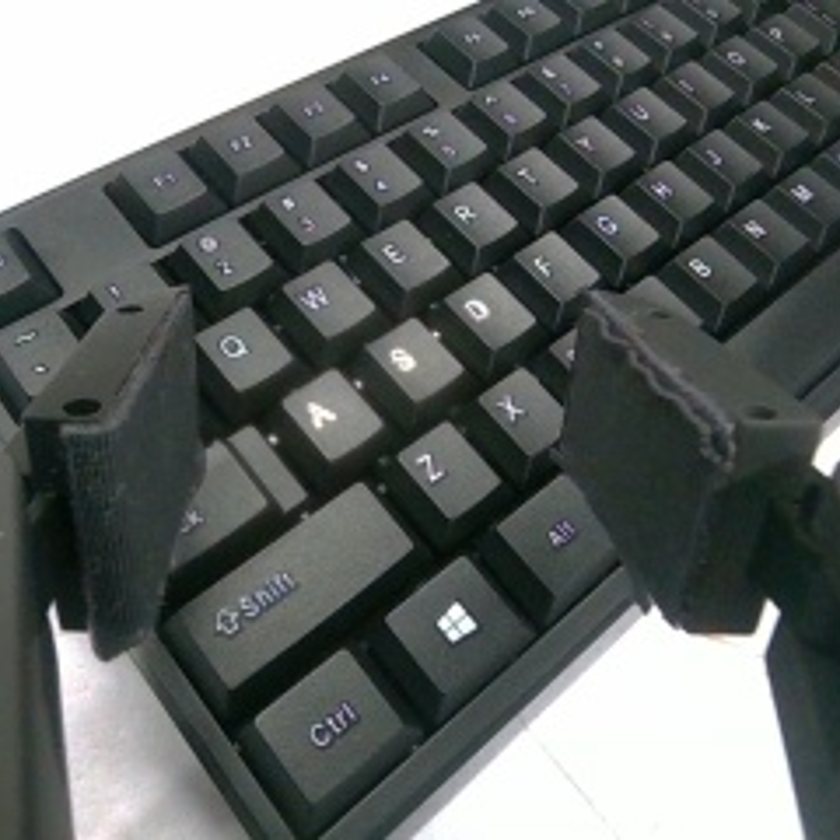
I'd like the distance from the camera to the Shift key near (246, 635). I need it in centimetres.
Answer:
11.0 centimetres
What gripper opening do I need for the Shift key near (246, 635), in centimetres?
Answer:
1.6 centimetres
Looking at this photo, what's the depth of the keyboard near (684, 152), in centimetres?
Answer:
17.0 centimetres
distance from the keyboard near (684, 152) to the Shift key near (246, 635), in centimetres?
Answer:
14.2 centimetres
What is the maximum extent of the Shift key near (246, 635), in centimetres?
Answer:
3.8 centimetres
